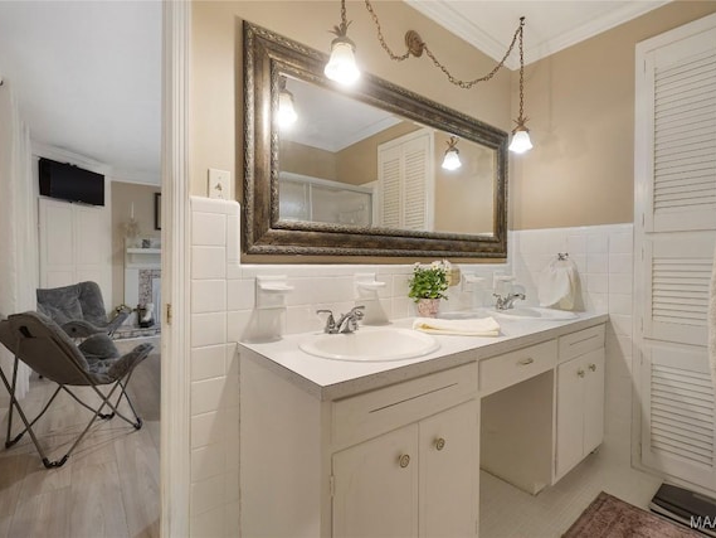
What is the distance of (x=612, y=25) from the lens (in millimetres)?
1904

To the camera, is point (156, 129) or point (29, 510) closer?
point (29, 510)

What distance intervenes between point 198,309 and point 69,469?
1568 mm

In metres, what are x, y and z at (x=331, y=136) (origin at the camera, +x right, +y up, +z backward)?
(-0.11, 0.57, -1.51)

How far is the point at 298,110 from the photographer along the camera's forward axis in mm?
1421

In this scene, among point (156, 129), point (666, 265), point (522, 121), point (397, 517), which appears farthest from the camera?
point (156, 129)

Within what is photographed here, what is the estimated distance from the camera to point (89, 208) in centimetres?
490

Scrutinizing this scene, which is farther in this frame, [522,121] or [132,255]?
[132,255]

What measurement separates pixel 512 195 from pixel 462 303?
2.95ft

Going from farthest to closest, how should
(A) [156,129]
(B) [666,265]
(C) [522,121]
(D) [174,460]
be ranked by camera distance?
(A) [156,129], (C) [522,121], (B) [666,265], (D) [174,460]

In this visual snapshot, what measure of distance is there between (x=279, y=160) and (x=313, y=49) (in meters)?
0.50

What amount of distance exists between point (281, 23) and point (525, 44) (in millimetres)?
1651

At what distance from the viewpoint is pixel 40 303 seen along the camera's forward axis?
3404 mm

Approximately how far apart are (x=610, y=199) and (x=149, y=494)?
9.37ft

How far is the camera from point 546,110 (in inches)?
86.1

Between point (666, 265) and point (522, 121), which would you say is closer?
point (666, 265)

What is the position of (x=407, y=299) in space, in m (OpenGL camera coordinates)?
(0.25, -0.15, -1.73)

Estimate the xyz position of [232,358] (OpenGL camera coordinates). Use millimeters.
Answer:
(-441, -315, -1243)

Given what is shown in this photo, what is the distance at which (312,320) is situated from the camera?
4.65ft

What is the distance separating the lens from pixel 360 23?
158cm

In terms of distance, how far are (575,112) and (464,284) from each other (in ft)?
4.05

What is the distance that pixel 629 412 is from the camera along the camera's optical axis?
1858 mm

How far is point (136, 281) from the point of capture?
17.5 feet
